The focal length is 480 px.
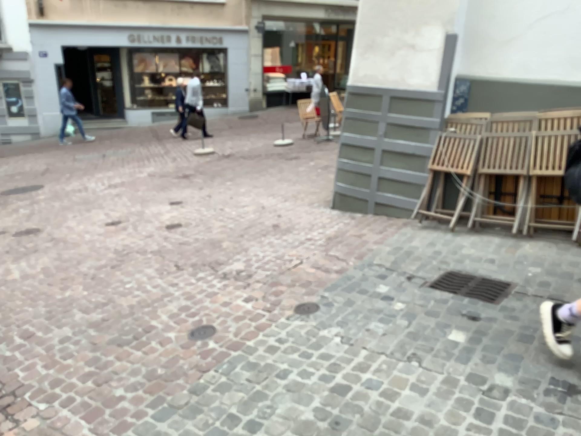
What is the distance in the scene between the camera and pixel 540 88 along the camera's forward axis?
4051 mm

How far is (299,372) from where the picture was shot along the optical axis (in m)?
2.51

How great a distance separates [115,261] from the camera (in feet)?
14.7

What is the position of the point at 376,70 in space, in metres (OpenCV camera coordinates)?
(0.94, -1.52, 4.94)

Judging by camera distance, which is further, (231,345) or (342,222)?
(342,222)

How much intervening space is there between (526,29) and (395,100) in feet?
4.15

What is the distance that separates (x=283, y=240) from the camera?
4566mm

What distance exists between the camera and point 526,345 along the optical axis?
2.55 metres

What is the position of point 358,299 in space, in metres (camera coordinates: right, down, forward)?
(0.49, 0.55, 3.25)

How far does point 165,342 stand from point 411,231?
8.26 feet

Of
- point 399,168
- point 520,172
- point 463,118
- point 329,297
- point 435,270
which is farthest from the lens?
point 399,168

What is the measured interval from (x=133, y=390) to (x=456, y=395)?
5.28 feet

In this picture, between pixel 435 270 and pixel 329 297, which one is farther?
pixel 435 270

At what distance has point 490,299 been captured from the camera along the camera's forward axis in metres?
3.09

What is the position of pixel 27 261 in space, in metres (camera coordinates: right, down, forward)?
(-2.56, 0.42, 4.74)

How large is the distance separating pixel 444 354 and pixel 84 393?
1.92m

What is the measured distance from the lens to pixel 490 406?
2.13 m

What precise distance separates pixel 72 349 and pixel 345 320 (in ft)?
5.60

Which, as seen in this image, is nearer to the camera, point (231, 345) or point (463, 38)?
point (231, 345)

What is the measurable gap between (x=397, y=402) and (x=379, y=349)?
45cm

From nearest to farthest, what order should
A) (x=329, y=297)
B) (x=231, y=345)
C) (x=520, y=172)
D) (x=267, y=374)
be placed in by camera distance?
(x=267, y=374) → (x=231, y=345) → (x=329, y=297) → (x=520, y=172)

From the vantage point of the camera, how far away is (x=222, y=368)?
103 inches

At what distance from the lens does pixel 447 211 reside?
4.51 m
